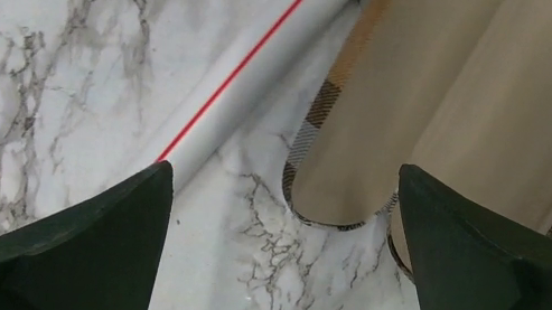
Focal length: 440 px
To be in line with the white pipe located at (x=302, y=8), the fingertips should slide 0.006 metres right.
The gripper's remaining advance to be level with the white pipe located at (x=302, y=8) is 0.064 metres.
